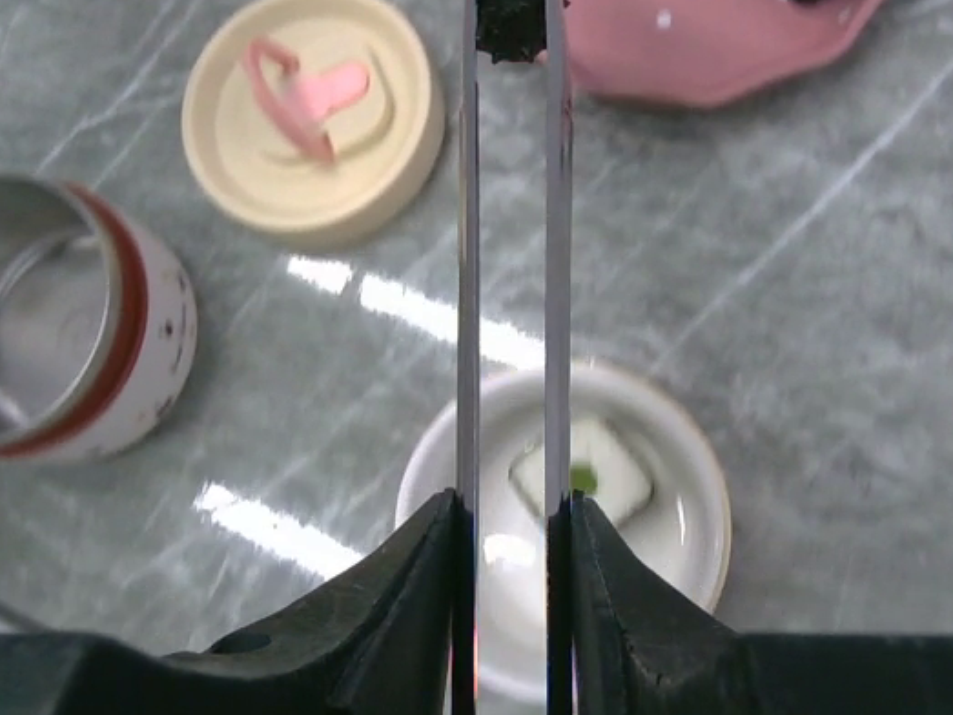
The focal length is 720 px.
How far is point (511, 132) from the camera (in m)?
0.314
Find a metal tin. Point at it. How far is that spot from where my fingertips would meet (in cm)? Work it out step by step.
Where the fingertips would meet: at (513, 514), depth ≈ 14.9 cm
Metal tin: at (70, 309), depth ≈ 32.6 cm
Forward = object depth - fingertip depth = 32.6 - 14.9 = 17.7 cm
Right of the fingertips ≈ -21.0 cm
Down from the fingertips ≈ -7.2 cm
Distance = √(forward² + right² + down²) = √(17.7² + (-21.0)² + (-7.2)²) = 28.4 cm
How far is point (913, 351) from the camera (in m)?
0.280
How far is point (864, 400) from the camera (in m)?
0.280
